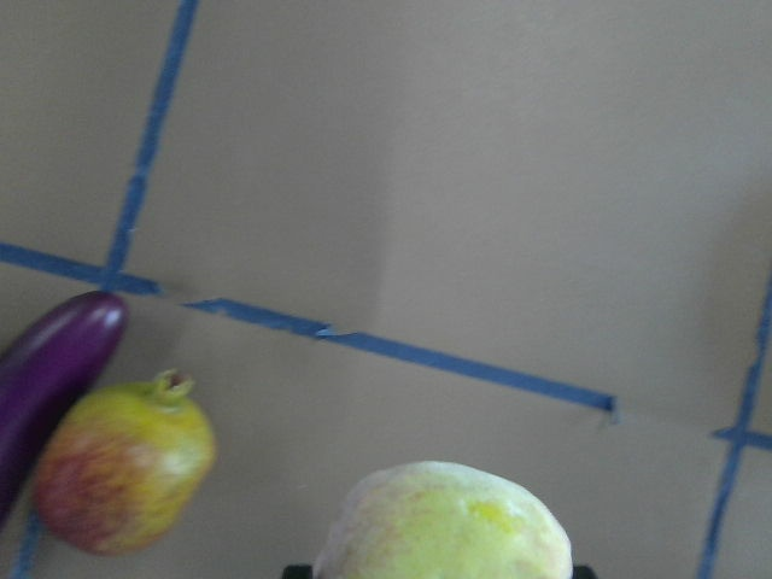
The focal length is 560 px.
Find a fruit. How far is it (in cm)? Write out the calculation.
Pixel: (127, 457)
Edge pixels: (64, 418), (187, 500)
Apparent span = sqrt((187 - 64)^2 + (500 - 418)^2) = 148 px
True span: about 6.6 cm
Distance from the camera = focal length * true span / apparent span = 560 * 6.6 / 148 = 25.0 cm
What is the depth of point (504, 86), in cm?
33.9
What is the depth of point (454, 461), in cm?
33.2
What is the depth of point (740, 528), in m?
0.356
